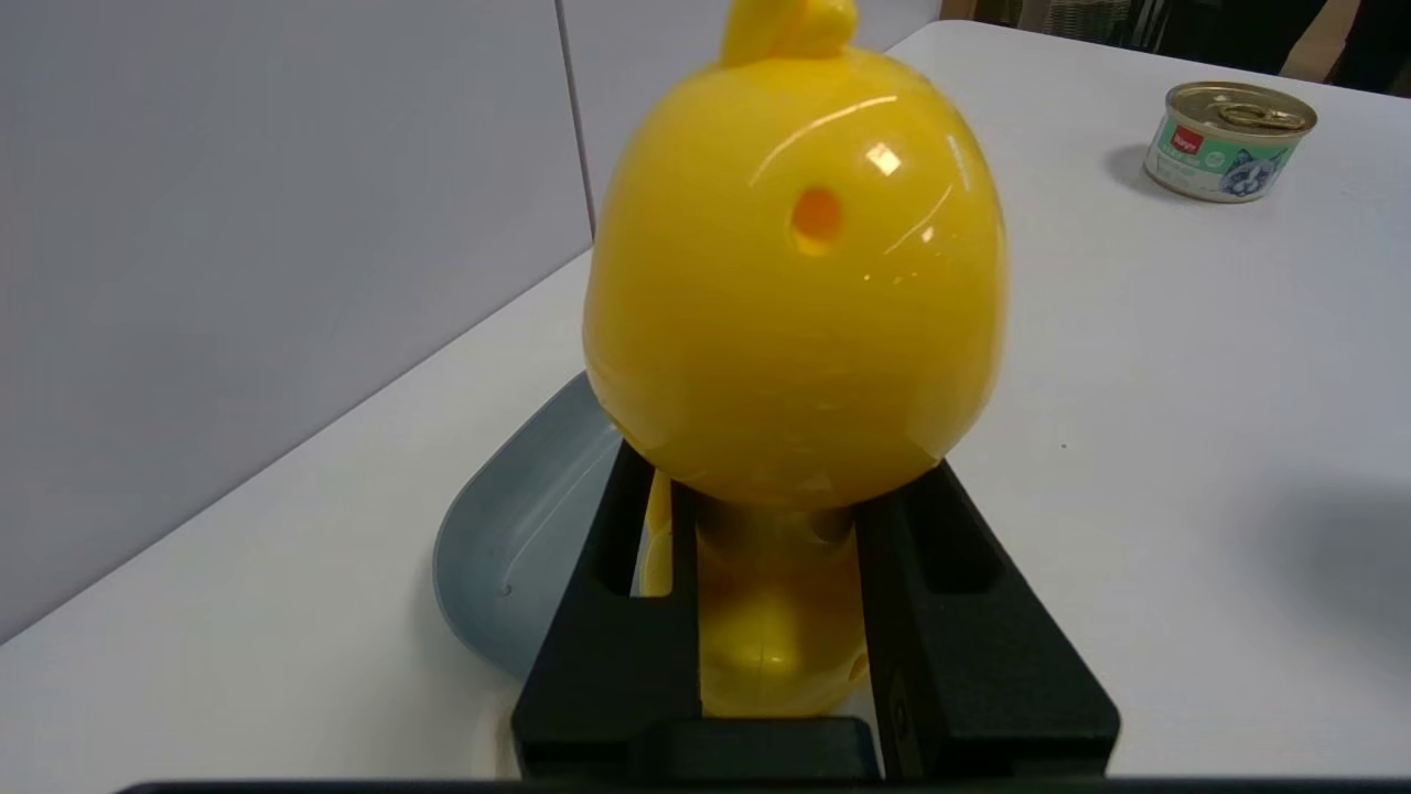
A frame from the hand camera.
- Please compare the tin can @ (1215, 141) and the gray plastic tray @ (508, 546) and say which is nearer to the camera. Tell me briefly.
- The nearer one is the gray plastic tray.
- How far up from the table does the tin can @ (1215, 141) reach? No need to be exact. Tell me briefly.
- Its top is 38 mm up.
